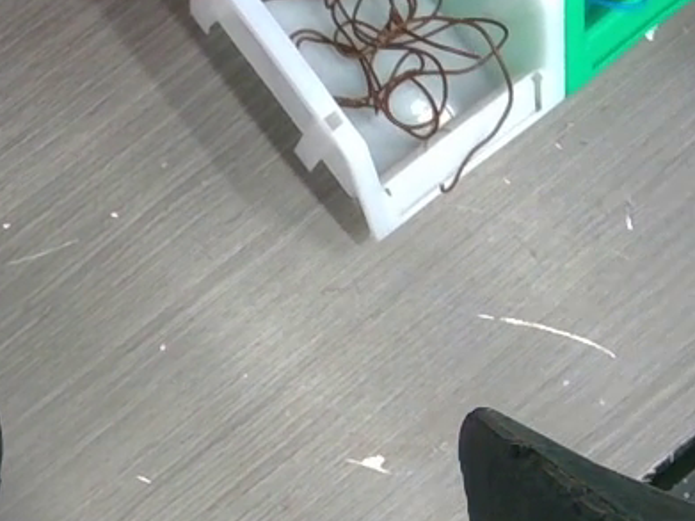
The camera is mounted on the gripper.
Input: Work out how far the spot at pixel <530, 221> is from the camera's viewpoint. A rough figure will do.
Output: Roughly 17 inches from the viewpoint.
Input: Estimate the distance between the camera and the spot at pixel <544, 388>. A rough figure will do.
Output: Depth: 17 inches.
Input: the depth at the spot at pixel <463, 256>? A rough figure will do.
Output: Somewhere near 17 inches.
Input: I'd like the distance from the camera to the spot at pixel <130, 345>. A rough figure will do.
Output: Estimated at 15 inches.
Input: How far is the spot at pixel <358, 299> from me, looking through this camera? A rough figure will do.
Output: Roughly 16 inches from the viewpoint.
